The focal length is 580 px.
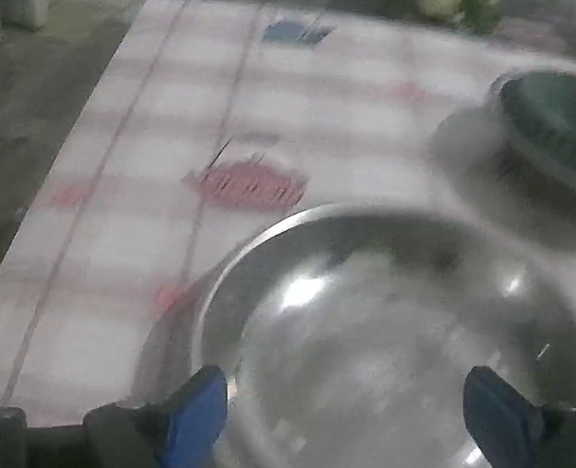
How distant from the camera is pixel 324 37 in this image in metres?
0.52

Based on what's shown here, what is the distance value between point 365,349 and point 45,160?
3.217 ft

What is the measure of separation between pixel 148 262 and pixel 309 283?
0.293 ft

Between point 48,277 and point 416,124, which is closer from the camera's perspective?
point 48,277

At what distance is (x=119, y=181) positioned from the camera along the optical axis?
0.36 m

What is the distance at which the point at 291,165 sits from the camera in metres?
0.38

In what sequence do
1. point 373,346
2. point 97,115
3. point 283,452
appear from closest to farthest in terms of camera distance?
point 283,452 → point 373,346 → point 97,115

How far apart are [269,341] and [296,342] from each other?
14mm

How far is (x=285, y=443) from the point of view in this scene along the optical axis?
24.4 centimetres

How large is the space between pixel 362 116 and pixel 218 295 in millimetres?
225

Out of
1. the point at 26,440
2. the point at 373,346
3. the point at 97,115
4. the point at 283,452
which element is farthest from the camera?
the point at 97,115

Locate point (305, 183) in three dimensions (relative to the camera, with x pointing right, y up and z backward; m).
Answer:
(0.011, 0.032, -0.372)

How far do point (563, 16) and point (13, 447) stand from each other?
961mm

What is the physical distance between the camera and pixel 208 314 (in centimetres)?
25.6

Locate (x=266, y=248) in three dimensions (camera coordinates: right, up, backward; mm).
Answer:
(-11, -7, -286)

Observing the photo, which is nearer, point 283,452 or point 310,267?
point 283,452

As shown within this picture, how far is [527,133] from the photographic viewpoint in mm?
371

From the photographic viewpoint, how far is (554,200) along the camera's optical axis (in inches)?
14.43

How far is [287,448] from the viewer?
24.1cm

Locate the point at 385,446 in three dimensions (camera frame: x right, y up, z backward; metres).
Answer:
(0.043, -0.096, -0.248)

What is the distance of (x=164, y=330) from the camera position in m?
0.28

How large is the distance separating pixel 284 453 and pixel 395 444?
0.167 ft

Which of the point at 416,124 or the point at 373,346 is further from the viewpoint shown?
the point at 416,124
